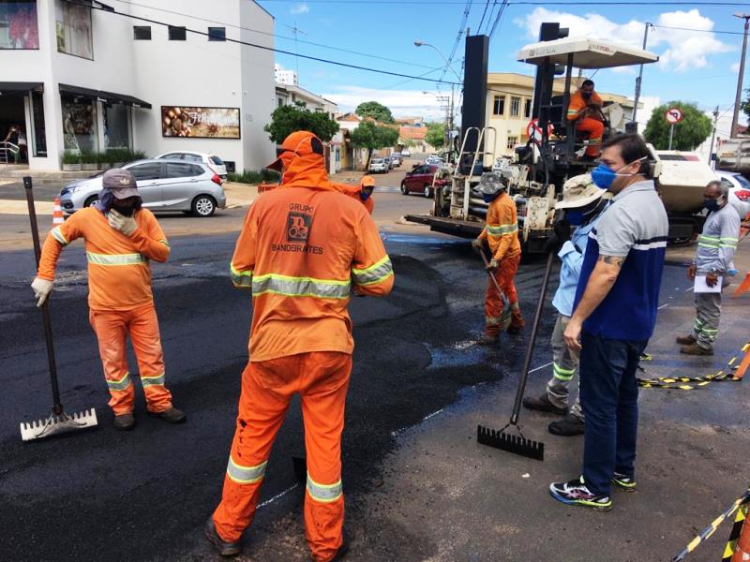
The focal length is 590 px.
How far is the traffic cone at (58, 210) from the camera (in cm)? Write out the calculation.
Endpoints: (59, 197), (57, 225)
Actual size ≈ 28.9 cm
Size in the image = √((59 − 57)² + (225 − 197)²) = 28 px
Depth = focal length × actual size / size in the image = 590 × 28.9 / 28 = 609.0 cm
